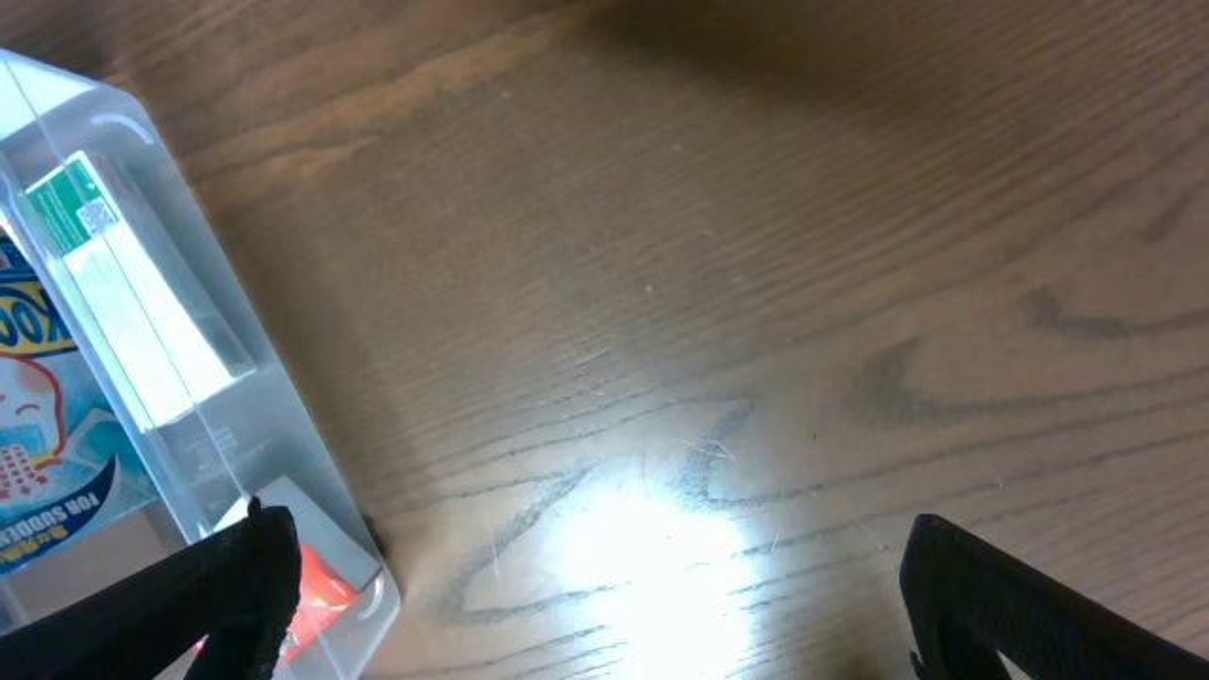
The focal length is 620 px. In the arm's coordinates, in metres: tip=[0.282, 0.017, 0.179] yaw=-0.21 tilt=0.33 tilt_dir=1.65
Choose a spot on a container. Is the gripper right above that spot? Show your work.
Container: at (99, 206)
Spot straight below the gripper: (641, 368)
Gap right in the picture ≈ -0.239 m
Gap up in the picture ≈ 0.072 m
Picture right, in the arm's axes = (cos(yaw), sin(yaw)) = (cos(-0.21), sin(-0.21)) = (0.978, -0.208)
Picture up, in the arm's axes = (-sin(yaw), cos(yaw)) = (0.208, 0.978)
Move = gap right × picture right + gap up × picture up = -0.239 × (0.978, -0.208) + 0.072 × (0.208, 0.978) = (-0.219, 0.120) m
New position = tip + move = (0.282, 0.017) + (-0.219, 0.120) = (0.063, 0.137) m
Distance to move = √((-0.219)² + 0.120²) = 0.250 m
Lined up (within 0.02 m)? 0.250 ≥ 0.02, so no
